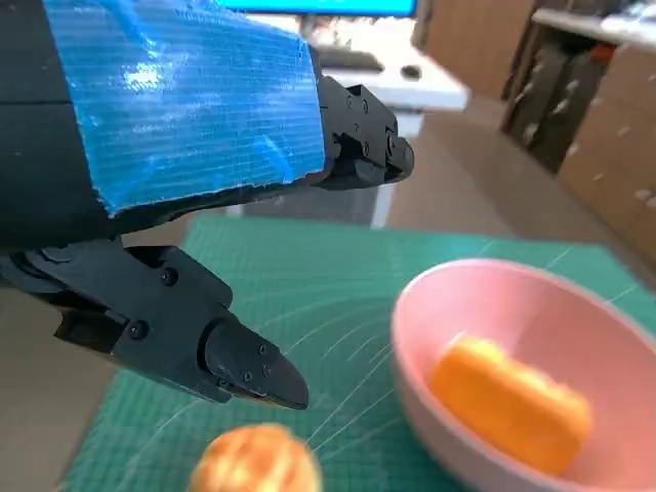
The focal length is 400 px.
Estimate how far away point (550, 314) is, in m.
0.341
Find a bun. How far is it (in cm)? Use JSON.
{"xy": [254, 462], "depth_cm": 23.3}
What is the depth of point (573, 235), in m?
1.891
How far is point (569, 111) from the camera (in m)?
2.370
